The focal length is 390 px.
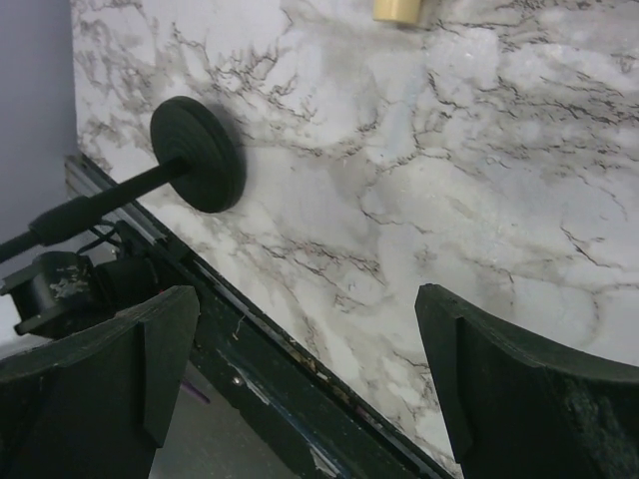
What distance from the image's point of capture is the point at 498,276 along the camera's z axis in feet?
0.75

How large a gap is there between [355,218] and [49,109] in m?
0.56

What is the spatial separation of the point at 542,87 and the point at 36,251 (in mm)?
780

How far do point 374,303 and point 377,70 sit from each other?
16.2 centimetres

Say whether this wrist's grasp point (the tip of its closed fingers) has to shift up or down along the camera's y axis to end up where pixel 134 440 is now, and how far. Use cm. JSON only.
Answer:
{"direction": "down", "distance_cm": 3.1}

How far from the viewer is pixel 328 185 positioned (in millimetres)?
296

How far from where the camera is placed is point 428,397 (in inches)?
11.04

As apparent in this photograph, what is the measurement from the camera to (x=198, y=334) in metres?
0.48

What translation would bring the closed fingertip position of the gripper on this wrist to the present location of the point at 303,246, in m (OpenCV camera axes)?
(-0.010, -0.015, 0.179)

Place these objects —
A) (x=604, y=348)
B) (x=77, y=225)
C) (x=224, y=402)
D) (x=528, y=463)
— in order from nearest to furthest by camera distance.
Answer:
(x=528, y=463) → (x=604, y=348) → (x=77, y=225) → (x=224, y=402)

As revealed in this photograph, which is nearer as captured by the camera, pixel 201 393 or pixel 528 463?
pixel 528 463

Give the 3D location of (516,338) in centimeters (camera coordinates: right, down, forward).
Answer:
(4.4, 2.2, 8.8)

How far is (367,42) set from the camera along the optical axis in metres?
0.25

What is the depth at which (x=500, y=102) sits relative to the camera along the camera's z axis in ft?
0.68

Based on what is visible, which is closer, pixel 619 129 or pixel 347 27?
pixel 619 129

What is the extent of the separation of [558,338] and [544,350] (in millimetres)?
162

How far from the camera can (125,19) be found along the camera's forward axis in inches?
16.82

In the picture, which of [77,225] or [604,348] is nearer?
[604,348]

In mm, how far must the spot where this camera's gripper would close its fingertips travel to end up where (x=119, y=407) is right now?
74

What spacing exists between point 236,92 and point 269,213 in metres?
0.11

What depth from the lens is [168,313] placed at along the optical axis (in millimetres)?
121

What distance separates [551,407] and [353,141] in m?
0.23

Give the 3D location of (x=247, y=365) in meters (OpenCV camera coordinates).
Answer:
(-0.082, 0.135, 0.427)

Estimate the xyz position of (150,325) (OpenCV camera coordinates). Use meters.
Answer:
(-0.047, 0.023, 0.108)

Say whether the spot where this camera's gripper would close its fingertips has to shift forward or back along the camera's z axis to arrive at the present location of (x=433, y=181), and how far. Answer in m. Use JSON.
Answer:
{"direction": "forward", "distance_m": 0.092}

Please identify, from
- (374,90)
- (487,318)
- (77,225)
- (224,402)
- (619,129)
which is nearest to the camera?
(487,318)

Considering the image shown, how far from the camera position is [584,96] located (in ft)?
0.60
